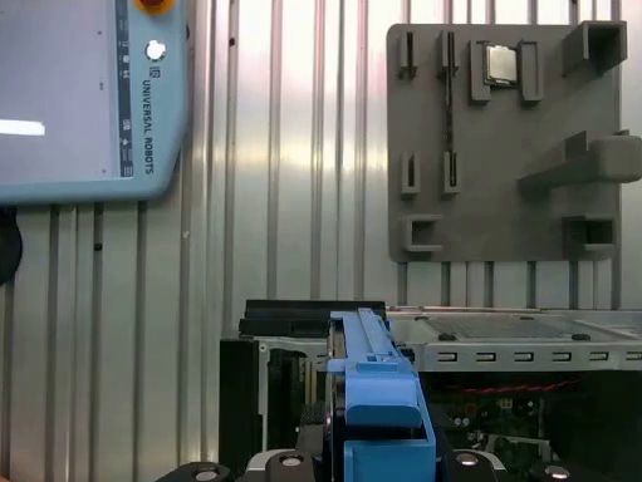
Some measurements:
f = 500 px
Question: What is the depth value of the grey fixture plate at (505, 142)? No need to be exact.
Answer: 447 mm.

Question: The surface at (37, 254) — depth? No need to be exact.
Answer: 461 mm or so.

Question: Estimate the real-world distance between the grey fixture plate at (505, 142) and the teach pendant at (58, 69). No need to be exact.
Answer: approx 398 mm

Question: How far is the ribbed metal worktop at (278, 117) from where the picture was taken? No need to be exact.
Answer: It's roughly 463 mm from the lens.

